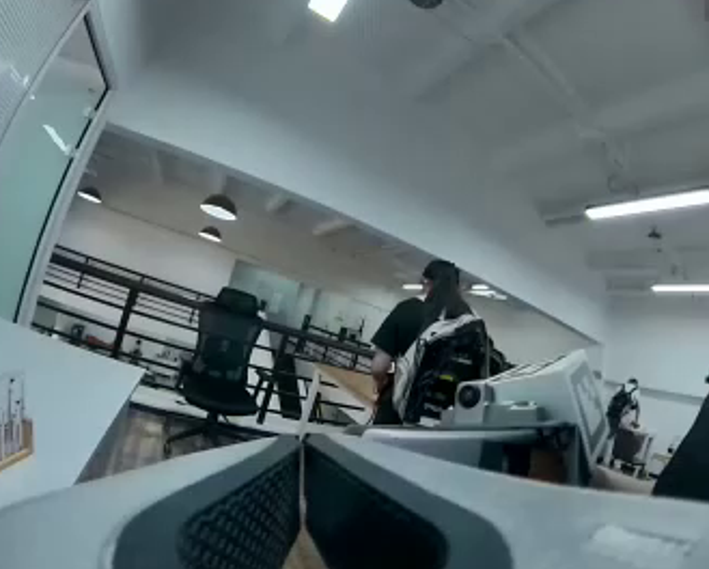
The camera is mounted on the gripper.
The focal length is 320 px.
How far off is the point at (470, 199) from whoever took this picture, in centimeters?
approximately 387.6 cm

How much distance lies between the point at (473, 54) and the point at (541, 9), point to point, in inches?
approximately 27.8 in

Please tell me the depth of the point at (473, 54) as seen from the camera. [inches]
approximately 97.1 in

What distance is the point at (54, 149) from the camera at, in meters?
approximately 1.503 m

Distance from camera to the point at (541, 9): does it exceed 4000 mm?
no

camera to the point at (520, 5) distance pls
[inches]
approximately 72.2 in

